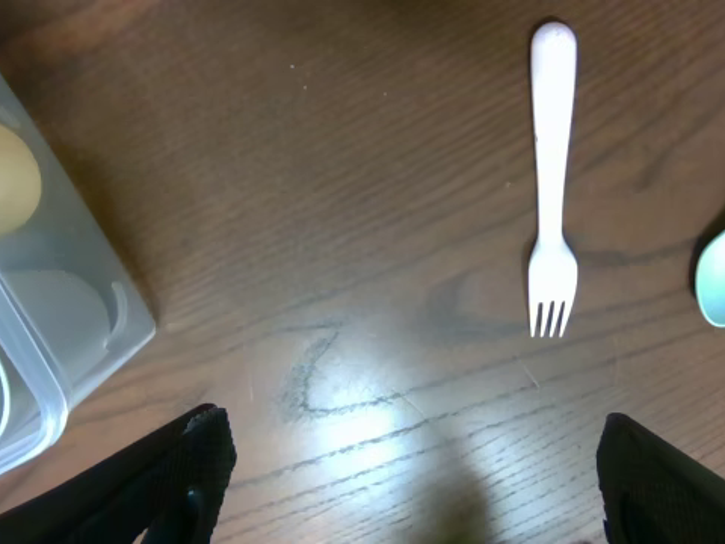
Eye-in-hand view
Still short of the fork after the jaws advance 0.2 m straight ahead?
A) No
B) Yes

A)

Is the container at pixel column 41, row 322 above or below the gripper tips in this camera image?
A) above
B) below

A)

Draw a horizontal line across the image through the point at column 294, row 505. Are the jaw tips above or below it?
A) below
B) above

B)

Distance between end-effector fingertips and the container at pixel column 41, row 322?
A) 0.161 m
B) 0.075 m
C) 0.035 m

A)

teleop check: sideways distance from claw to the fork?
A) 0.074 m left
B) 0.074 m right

B)

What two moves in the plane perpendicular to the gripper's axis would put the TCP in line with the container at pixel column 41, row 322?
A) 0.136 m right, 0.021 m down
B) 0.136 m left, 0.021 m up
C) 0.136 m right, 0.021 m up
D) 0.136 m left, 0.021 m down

D)

